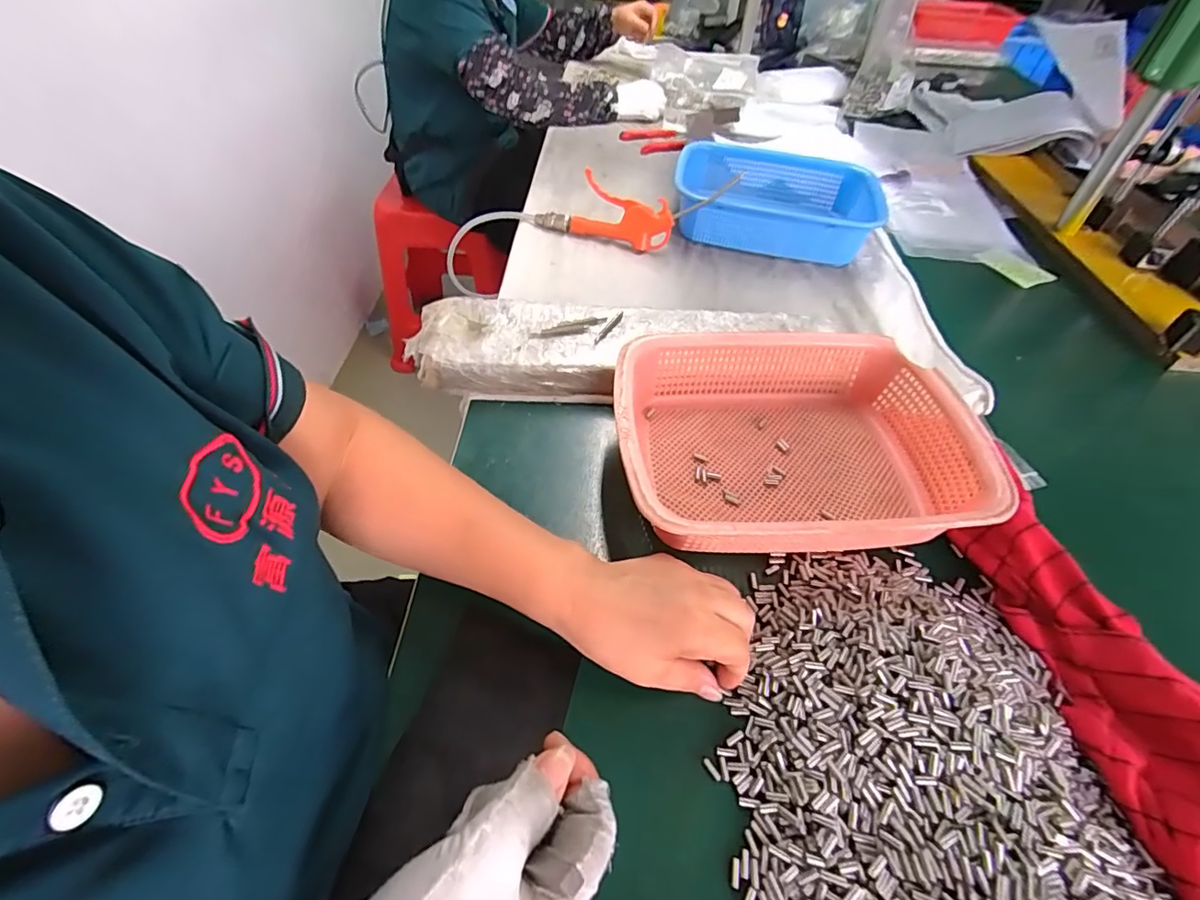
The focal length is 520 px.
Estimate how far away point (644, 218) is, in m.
0.688
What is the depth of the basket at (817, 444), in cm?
45.8
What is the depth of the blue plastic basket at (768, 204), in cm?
77.2
